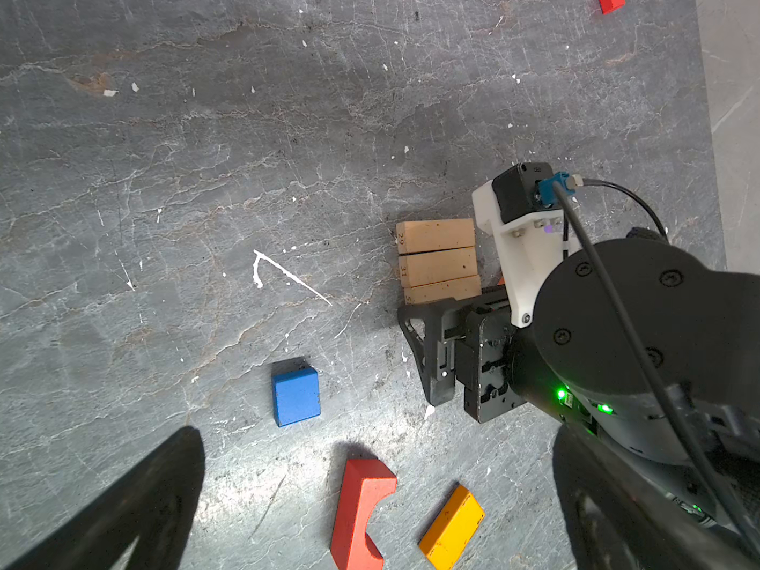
Suppose the image is rotated 180 degrees. Which of the red arch seen at <358, 516> or the blue cube seen at <295, 394> would end up nearer the bottom edge?

The blue cube

Is 'go right' good advice for getting the gripper to the orange block seen at <451, 530>, judging by the camera view?

Yes

If the blue cube seen at <295, 394> slides right in the image, does the sideways gap between it and the orange block seen at <451, 530> get smaller?

Yes

